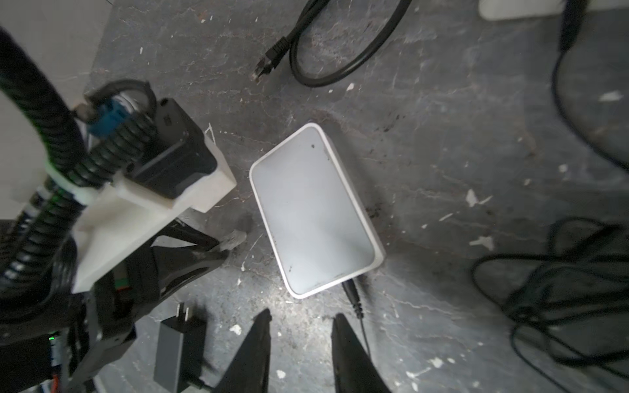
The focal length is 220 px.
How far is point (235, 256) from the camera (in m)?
0.207
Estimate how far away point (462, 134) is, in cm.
13.8
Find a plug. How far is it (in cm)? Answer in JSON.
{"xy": [182, 329], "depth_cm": 19.6}
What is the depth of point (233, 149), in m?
0.221
